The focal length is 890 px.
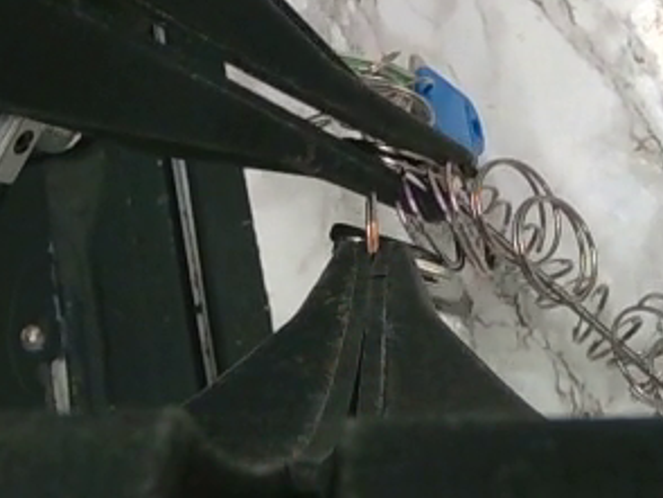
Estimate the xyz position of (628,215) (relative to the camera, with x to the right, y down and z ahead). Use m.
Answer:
(0.111, -0.012, 0.323)

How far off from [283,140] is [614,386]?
0.670 feet

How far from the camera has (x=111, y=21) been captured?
0.445ft

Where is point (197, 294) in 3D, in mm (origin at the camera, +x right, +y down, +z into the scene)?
(-57, 19, 396)

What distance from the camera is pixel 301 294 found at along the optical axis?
0.37 meters

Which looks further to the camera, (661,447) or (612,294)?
(612,294)

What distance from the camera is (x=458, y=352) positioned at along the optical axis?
3.82 inches

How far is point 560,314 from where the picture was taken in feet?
1.07

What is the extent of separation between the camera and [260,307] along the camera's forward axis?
381mm

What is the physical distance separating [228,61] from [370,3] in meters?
0.24

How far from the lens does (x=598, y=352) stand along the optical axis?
0.32m

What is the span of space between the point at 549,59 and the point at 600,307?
102mm

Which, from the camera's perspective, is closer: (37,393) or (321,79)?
(321,79)

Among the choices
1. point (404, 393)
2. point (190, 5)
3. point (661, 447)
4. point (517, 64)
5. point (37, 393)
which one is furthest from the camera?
point (37, 393)

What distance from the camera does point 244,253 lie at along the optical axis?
39.0 centimetres

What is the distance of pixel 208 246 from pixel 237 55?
0.26m

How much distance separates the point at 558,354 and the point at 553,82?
0.353 ft

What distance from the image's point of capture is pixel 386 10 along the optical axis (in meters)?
0.38

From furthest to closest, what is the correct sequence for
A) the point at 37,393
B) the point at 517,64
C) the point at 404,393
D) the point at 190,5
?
the point at 37,393 → the point at 517,64 → the point at 190,5 → the point at 404,393

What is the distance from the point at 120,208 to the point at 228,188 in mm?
55

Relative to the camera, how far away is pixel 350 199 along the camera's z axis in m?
0.37

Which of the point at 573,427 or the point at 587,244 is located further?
the point at 587,244

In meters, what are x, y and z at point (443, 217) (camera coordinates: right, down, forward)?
(0.022, -0.006, 0.174)
